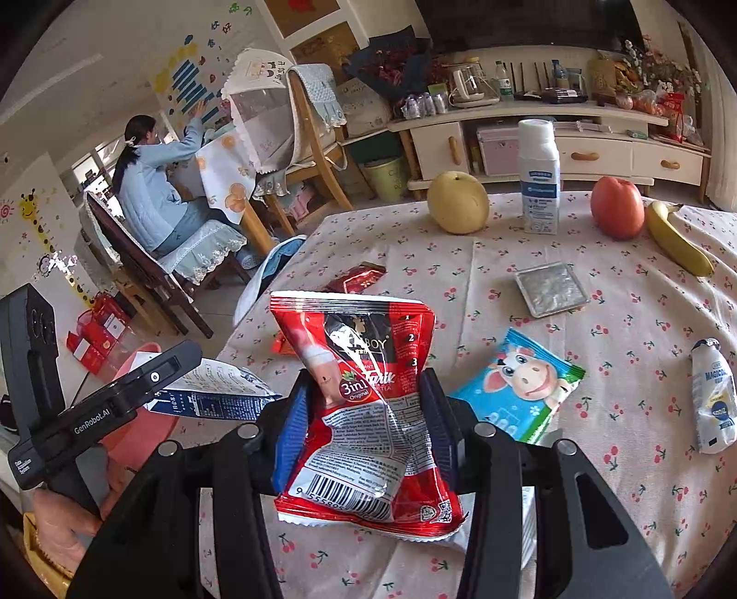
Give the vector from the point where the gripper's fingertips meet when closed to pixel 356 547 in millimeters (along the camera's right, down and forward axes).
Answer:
(-11, 128, 12)

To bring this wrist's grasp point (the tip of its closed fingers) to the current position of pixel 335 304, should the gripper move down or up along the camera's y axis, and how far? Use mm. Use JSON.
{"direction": "up", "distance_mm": 37}

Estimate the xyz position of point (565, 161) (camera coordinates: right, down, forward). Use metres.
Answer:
(0.886, -0.655, 0.938)

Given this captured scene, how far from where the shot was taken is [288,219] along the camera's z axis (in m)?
1.684

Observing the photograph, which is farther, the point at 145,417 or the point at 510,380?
the point at 145,417

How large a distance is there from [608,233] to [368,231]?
0.349m

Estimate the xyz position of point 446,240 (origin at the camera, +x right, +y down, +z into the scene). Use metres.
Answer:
(0.096, -0.082, 0.346)

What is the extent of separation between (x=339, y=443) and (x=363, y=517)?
29 mm

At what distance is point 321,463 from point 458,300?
0.722 feet

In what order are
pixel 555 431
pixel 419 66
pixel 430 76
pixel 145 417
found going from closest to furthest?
1. pixel 555 431
2. pixel 145 417
3. pixel 419 66
4. pixel 430 76

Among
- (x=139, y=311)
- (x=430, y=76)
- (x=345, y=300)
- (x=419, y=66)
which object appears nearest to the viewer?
(x=345, y=300)

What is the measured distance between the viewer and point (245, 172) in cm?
115.1

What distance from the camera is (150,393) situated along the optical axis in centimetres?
12.1

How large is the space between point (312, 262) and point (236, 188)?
105.4 cm

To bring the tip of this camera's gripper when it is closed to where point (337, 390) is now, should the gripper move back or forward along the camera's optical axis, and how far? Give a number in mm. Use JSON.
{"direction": "back", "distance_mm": 26}

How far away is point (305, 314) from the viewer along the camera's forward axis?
0.345ft

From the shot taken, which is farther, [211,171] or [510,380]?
[211,171]

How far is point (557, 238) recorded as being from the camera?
27.7cm

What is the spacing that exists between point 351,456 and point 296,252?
0.427m

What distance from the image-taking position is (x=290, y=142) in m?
1.146

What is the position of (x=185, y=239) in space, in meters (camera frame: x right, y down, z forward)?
(-0.887, -0.313, 1.125)

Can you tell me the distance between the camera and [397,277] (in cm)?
32.9

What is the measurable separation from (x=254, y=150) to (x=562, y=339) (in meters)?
1.315

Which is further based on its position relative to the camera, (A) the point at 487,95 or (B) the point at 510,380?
(A) the point at 487,95

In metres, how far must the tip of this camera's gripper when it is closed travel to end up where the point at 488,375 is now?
0.090

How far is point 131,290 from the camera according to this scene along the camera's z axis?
4.399 feet

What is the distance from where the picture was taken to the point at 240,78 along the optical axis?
824 mm
